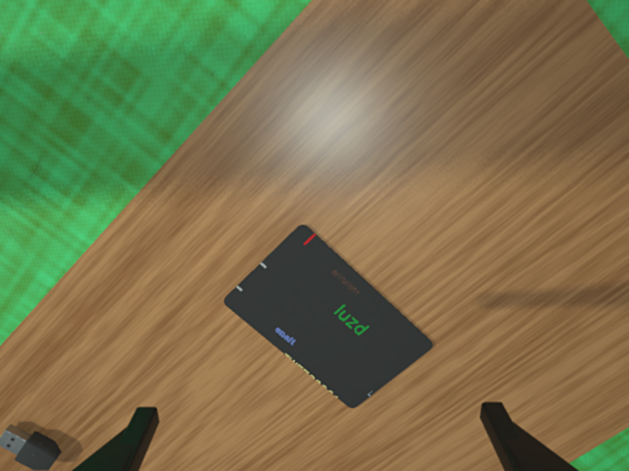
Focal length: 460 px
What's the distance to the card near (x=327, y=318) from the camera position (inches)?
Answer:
I'd estimate 8.2 in.
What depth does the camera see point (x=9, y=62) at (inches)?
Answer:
I'd say 7.0 in.
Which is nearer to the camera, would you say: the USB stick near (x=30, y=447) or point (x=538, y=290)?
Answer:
Point (x=538, y=290), I think.
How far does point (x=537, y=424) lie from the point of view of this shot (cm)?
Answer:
22.7 cm, roughly.
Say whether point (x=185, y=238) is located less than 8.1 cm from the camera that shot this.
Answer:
nope
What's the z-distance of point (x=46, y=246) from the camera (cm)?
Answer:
It's roughly 20.4 cm from the lens.
